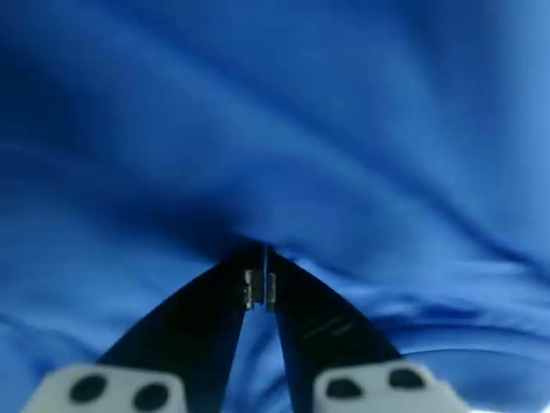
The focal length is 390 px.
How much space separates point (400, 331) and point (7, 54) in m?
0.17

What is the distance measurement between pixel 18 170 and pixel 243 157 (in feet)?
0.23

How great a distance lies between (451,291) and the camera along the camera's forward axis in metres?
0.15

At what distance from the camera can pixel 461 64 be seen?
0.11 m

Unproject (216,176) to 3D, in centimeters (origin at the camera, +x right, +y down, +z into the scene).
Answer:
(-2.1, -1.0, 12.4)

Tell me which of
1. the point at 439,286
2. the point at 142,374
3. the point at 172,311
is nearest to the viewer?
the point at 142,374

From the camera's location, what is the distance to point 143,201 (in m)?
0.13

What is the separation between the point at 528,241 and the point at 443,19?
83 mm

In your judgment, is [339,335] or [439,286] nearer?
[339,335]

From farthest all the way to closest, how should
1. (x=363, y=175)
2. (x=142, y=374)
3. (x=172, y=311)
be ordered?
(x=363, y=175) > (x=172, y=311) > (x=142, y=374)

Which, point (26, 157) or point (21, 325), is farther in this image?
point (21, 325)

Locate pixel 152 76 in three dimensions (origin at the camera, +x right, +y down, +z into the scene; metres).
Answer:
(-0.036, -0.036, 0.108)

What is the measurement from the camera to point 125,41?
4.09 inches

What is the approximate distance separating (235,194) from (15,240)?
0.255 ft

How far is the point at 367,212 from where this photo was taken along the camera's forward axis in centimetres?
13.2

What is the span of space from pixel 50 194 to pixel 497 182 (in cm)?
14.4

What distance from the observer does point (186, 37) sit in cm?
10.3

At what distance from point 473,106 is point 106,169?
112mm

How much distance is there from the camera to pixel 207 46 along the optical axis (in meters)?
0.10

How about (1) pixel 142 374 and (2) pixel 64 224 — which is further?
(2) pixel 64 224

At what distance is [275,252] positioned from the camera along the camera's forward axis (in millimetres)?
139

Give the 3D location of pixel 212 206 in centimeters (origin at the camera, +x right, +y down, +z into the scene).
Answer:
(-2.3, 0.0, 12.9)

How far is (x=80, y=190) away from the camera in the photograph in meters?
0.12
